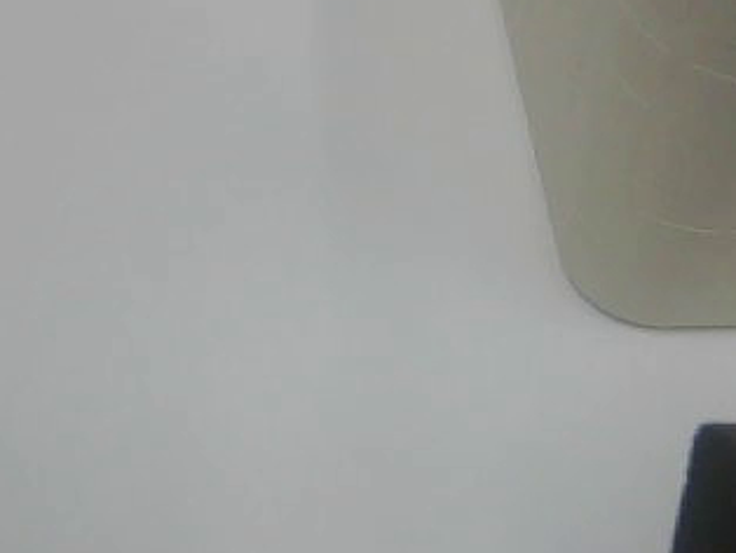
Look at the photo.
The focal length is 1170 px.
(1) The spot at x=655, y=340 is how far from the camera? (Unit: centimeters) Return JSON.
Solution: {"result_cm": 41.8}
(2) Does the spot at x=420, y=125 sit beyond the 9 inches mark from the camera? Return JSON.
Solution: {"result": true}
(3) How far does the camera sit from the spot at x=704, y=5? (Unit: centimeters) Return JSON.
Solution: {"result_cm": 29.8}
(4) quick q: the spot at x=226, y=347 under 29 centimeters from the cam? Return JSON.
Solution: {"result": false}
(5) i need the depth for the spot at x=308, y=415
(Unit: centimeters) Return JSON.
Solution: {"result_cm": 39.3}
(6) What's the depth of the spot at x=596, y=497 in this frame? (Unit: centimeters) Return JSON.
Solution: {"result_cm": 38.2}
